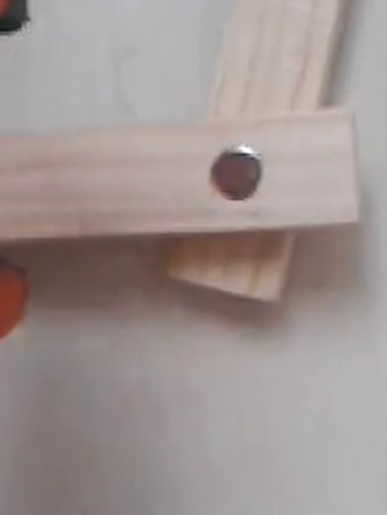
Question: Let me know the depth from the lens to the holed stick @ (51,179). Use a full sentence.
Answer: Judging by eye, the holed stick @ (51,179) is 0.146 m from the camera.

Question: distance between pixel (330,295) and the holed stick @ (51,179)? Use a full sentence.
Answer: The distance of pixel (330,295) from the holed stick @ (51,179) is about 0.048 m.

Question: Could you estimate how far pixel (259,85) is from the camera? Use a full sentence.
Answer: The range from the camera to pixel (259,85) is 0.150 m.

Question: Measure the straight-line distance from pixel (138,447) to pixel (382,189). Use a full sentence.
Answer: Pixel (382,189) lies at a distance from pixel (138,447) of about 0.057 m.

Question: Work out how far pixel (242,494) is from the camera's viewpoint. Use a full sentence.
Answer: Pixel (242,494) sits 0.156 m from the camera.

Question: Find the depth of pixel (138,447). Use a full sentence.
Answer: Pixel (138,447) sits 0.160 m from the camera.

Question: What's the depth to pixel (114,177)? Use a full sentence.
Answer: In camera coordinates, pixel (114,177) has a depth of 0.143 m.

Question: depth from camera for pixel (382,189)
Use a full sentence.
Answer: The image puts pixel (382,189) at a depth of 0.156 m.

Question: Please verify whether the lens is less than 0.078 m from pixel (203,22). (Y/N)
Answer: N

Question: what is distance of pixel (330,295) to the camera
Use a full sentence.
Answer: The scene depth at pixel (330,295) is 0.156 m.

